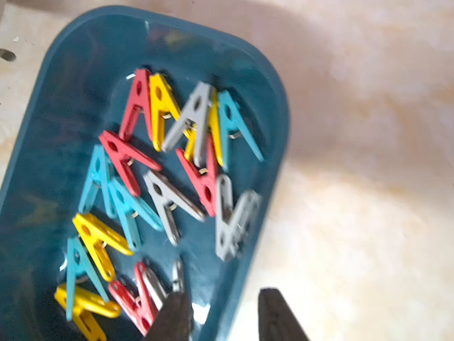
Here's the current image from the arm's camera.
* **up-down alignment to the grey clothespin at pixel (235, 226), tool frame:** Down by 44mm.
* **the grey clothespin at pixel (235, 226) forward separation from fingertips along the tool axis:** 97mm.
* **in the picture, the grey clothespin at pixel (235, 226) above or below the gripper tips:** Above.
